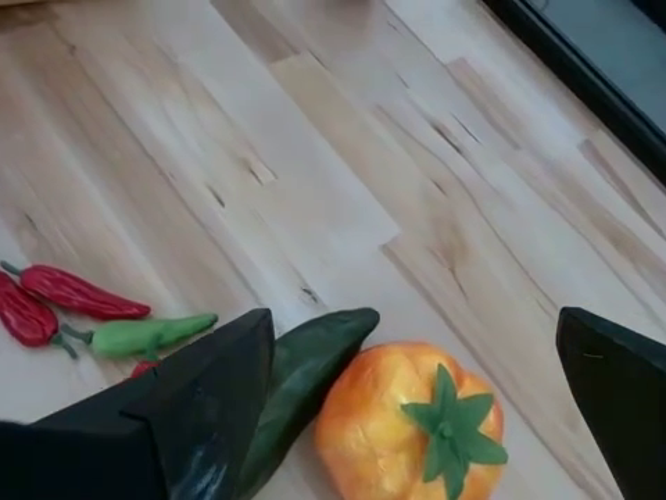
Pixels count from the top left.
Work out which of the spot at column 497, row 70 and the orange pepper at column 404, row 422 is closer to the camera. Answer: the orange pepper at column 404, row 422
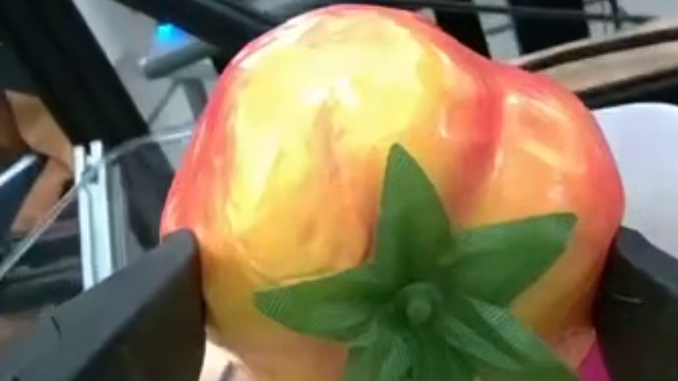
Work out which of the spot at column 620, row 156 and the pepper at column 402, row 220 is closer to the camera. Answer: the pepper at column 402, row 220
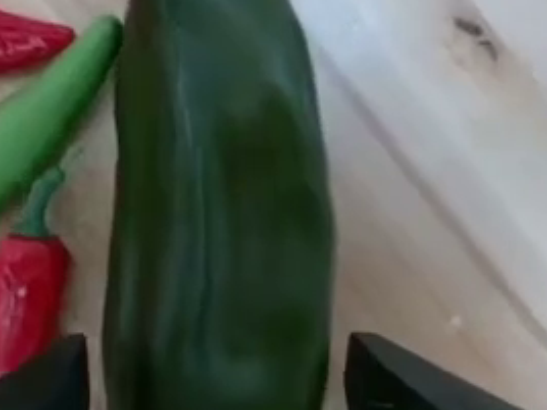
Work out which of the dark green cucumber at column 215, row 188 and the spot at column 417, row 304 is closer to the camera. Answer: the dark green cucumber at column 215, row 188
